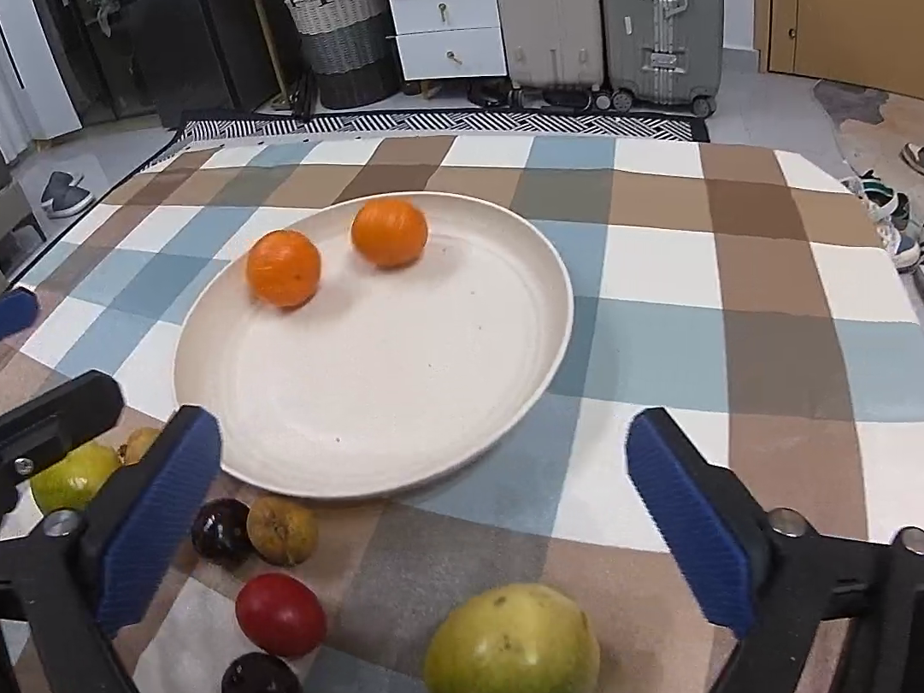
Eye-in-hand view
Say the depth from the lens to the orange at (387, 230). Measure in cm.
Roughly 28.1 centimetres from the viewpoint.
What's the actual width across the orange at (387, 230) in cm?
About 4.2 centimetres, judging by the image.
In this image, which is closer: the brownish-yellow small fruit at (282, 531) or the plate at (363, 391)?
The brownish-yellow small fruit, by the look of it.
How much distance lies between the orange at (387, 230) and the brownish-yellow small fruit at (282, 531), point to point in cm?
Roughly 16.6 centimetres.
